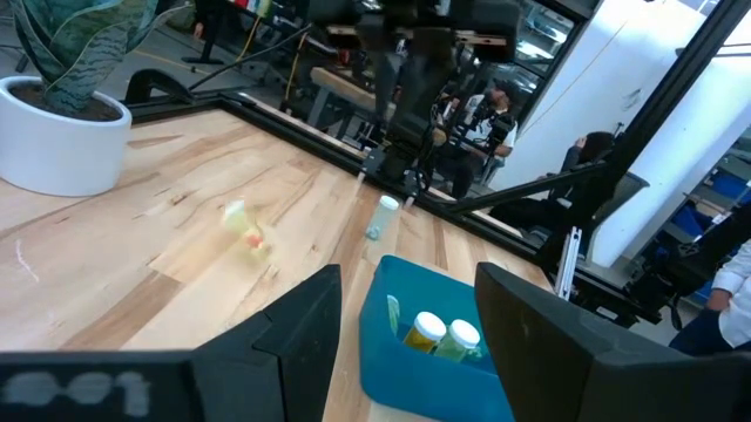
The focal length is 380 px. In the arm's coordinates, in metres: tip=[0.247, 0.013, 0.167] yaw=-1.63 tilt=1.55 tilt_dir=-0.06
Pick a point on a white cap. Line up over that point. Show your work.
White cap: pixel (428, 324)
Where the gripper would land: below the image
Gap right in the image: about 0.091 m
Gap up in the image: about 0.171 m
Image right, in the arm's axes = (cos(yaw), sin(yaw)) = (cos(-1.63), sin(-1.63)) = (-0.059, -0.998)
Image up, in the arm's axes = (-sin(yaw), cos(yaw)) = (0.998, -0.059)
Move = gap right * image right + gap up * image up = 0.091 * (-0.059, -0.998) + 0.171 * (0.998, -0.059) = (0.165, -0.101) m
Goal = tip + move = (0.247, 0.013) + (0.165, -0.101) = (0.412, -0.088) m
Distance to move = sqrt(0.165^2 + (-0.101)^2) = 0.193 m
Lined up to begin with (within 0.02 m)? 0.193 >= 0.02, so no
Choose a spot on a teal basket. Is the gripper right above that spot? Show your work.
Teal basket: pixel (447, 390)
Where the gripper would land: below the image
Gap right in the image: about 0.122 m
Gap up in the image: about 0.139 m
Image right, in the arm's axes = (cos(yaw), sin(yaw)) = (cos(-1.63), sin(-1.63)) = (-0.059, -0.998)
Image up, in the arm's axes = (-sin(yaw), cos(yaw)) = (0.998, -0.059)
Move = gap right * image right + gap up * image up = 0.122 * (-0.059, -0.998) + 0.139 * (0.998, -0.059) = (0.132, -0.130) m
Goal = tip + move = (0.247, 0.013) + (0.132, -0.130) = (0.379, -0.117) m
Distance to move = sqrt(0.132^2 + (-0.130)^2) = 0.185 m
Lined up (within 0.02 m)? 0.185 >= 0.02, so no
